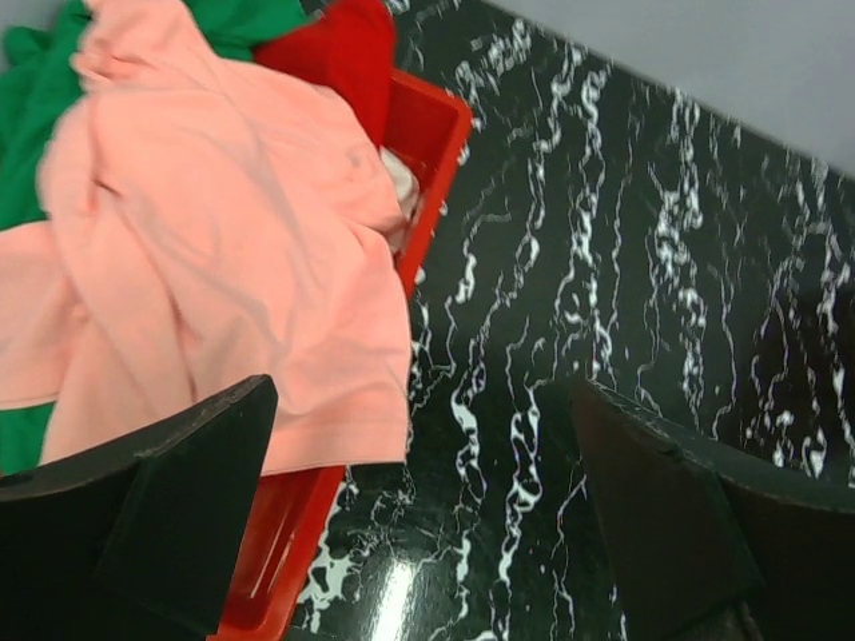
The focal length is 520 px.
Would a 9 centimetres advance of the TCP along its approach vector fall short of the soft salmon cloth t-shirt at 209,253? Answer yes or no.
yes

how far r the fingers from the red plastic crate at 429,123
Looks like 37.3 centimetres.

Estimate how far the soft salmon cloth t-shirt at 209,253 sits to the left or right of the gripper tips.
I'd say 12.0 centimetres left.

